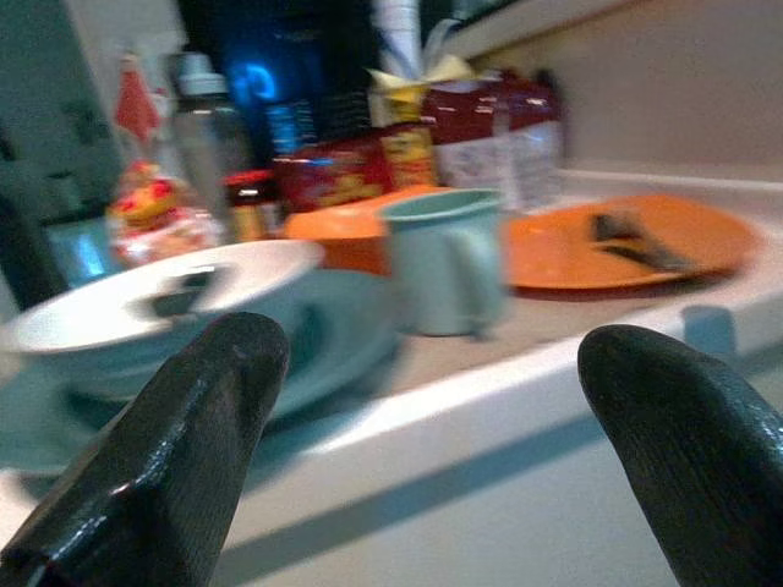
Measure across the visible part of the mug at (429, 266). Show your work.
Physical size ≈ 7.1 cm
Edges: (389, 269), (504, 261)
Apparent size = √((504 - 389)² + (269 - 261)²) = 115 px
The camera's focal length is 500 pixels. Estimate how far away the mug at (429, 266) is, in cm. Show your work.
Depth = focal length × physical size / apparent size = 500 × 7.1 / 115 = 30.9 cm
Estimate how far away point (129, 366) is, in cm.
19.5
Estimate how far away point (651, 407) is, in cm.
7.9
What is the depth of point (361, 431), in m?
0.233
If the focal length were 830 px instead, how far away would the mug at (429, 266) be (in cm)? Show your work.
Depth = focal length × physical size / apparent size = 830 × 7.1 / 115 = 51.2 cm
